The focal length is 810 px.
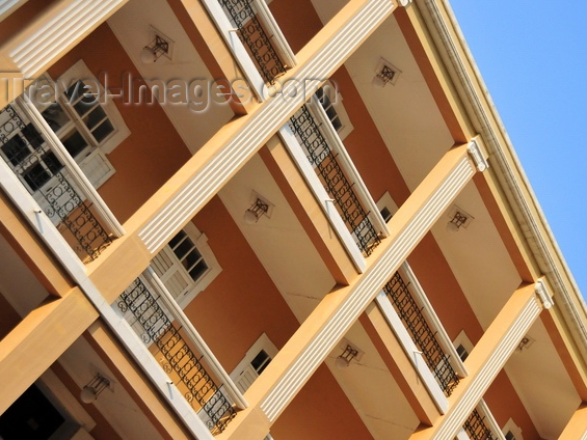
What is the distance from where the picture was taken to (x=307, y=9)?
2202 cm

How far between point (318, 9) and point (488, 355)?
10.5 meters

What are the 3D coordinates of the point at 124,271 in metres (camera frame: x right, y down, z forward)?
(-3.30, 1.00, 15.86)

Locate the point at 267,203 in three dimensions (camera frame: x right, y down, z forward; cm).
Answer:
(-63, -39, 1984)

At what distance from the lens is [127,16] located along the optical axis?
1815cm

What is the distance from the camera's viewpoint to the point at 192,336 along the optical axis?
1692cm

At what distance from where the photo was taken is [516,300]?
2346cm

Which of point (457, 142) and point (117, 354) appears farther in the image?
point (457, 142)

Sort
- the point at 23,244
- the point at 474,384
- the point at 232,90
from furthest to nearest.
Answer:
the point at 474,384, the point at 232,90, the point at 23,244

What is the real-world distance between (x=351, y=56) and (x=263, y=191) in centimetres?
524

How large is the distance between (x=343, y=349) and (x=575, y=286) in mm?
8154

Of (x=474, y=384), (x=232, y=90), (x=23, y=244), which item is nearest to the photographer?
(x=23, y=244)

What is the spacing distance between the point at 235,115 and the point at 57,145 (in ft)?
14.8

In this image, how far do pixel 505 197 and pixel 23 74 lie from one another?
46.8ft

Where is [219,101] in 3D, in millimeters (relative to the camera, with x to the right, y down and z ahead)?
(-1669, -2692, 18389)

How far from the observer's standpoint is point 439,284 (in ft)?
79.1

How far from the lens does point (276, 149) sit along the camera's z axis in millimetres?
18574

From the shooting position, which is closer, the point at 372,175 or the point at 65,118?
the point at 65,118

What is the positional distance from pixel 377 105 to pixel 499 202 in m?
4.46

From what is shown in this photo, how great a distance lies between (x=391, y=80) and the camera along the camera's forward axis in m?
22.4

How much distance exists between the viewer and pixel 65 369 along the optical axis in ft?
55.8

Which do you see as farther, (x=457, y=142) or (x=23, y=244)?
(x=457, y=142)

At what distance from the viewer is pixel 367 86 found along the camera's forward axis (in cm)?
2275
